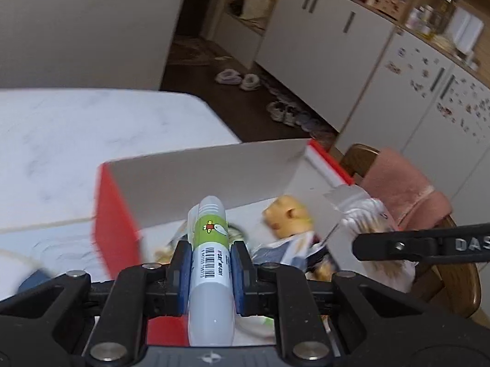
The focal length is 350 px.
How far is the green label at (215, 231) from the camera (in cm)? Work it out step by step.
Actual span ≈ 1.5 cm
Opposite edges: (194, 231), (227, 231)
Span in the image = 227 - 194 = 33 px
Depth = focal length * actual span / span in the image = 350 * 1.5 / 33 = 15.9 cm
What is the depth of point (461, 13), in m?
1.510
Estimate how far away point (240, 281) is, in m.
0.109
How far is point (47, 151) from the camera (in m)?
0.434
